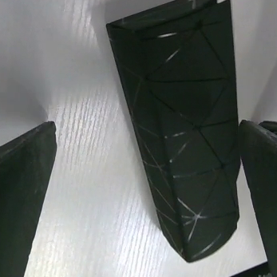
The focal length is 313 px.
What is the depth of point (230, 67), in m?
0.17
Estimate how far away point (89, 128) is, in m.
0.17
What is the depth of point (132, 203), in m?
0.20
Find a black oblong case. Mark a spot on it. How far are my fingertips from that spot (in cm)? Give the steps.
Where the fingertips would meet: at (146, 131), depth ≈ 14.9 cm
Black oblong case: at (183, 131), depth ≈ 16.2 cm
Forward = object depth - fingertip depth = 16.2 - 14.9 = 1.3 cm
Right of the fingertips ≈ 1.9 cm
Down from the fingertips ≈ 0.1 cm
Straight-line distance = √(forward² + right² + down²) = √(1.3² + 1.9² + 0.1²) = 2.3 cm
